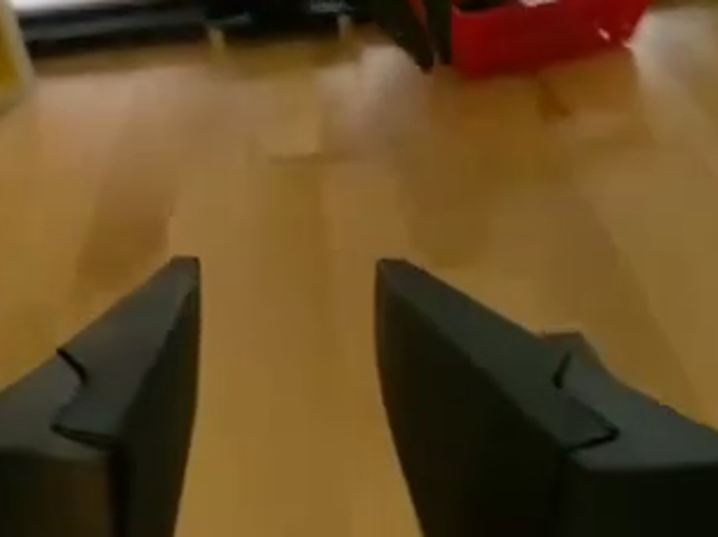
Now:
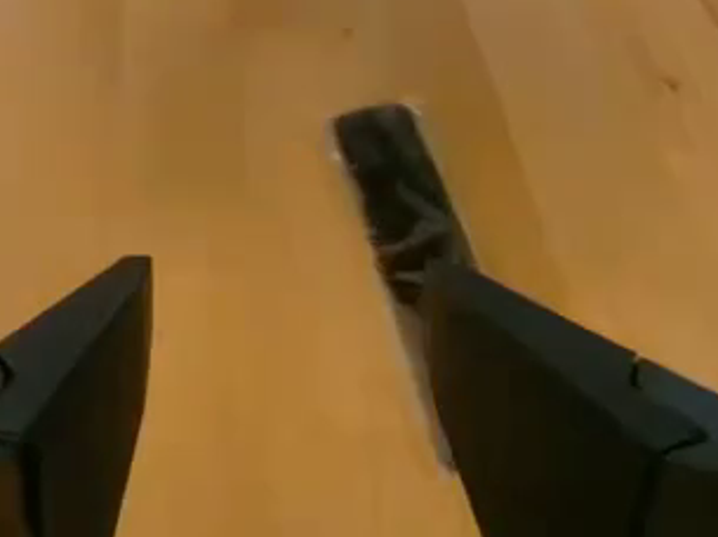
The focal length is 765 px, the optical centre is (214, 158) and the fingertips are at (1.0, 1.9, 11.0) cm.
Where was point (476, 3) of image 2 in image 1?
[627, 249]
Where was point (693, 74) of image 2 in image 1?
out of view
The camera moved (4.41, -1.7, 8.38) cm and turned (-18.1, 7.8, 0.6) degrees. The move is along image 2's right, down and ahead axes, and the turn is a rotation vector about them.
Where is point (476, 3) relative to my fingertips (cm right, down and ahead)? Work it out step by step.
Match in image 1: (627, 249)
Lens distortion: small, but the shift is too small to rely on once the turn is undone
Depth: about 31.3 cm
Right of the camera = (x - centre x) * depth / focal length = (476 - 214) * 31.3 / 765 = 10.7 cm
Down from the camera = (y - centre y) * depth / focal length = (3 - 158) * 31.3 / 765 = -6.3 cm
Offset = (right, down, depth) - fingertips = (10.7, -6.3, 31.3) - (1.0, 1.9, 11.0) = (9.7, -8.2, 20.3) cm
Would the fingertips close on that exact spot? no
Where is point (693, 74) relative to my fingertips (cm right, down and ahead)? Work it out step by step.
Match in image 1: out of view, so can't triangulate
Depth: about 28.3 cm
Right of the camera: about 17.9 cm
Down from the camera: about -3.2 cm
Offset = (right, down, depth) - fingertips = (17.9, -3.2, 28.3) - (1.0, 1.9, 11.0) = (16.9, -5.1, 17.3) cm
Would the fingertips close on that exact spot? no
